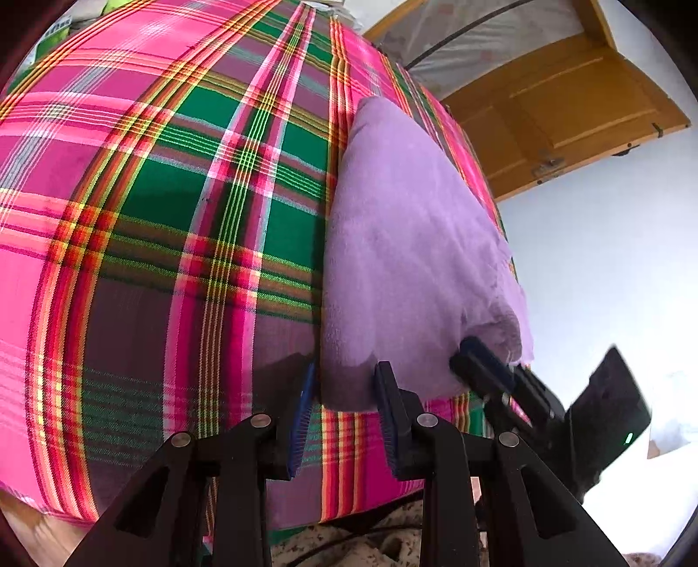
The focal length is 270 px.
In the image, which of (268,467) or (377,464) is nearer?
(268,467)

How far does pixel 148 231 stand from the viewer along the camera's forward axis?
0.09 m

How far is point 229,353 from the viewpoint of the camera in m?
0.11

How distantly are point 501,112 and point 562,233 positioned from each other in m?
0.77

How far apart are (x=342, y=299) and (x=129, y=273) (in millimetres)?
102

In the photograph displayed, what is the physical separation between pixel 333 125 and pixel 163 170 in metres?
0.15

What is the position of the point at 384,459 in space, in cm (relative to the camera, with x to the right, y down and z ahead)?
(2.3, 10.0, 14.7)

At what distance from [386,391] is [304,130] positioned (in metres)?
0.19

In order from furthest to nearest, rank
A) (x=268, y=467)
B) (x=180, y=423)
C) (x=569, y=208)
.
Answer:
(x=569, y=208)
(x=180, y=423)
(x=268, y=467)

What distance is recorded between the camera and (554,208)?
105.1cm

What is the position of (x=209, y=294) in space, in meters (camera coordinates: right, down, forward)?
(-0.060, -0.003, 0.107)

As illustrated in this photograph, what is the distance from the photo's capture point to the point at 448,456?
61mm

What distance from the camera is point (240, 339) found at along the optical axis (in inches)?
4.41

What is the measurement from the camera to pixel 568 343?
0.94 m

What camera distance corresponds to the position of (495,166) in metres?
1.10

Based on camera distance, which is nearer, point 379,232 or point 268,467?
point 268,467

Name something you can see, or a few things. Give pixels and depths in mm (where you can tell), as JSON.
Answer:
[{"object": "wooden door", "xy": [567, 118]}, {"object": "purple sweater", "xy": [406, 244], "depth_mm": 171}]

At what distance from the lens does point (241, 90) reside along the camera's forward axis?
0.472 feet
